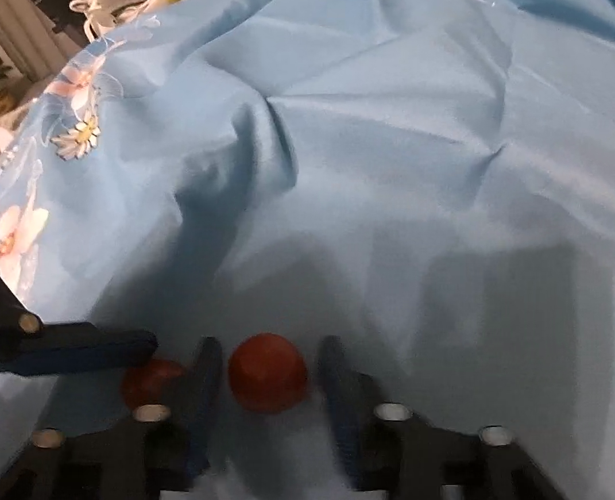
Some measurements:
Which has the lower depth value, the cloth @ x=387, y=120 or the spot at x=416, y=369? the spot at x=416, y=369
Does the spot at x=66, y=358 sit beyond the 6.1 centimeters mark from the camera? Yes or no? yes
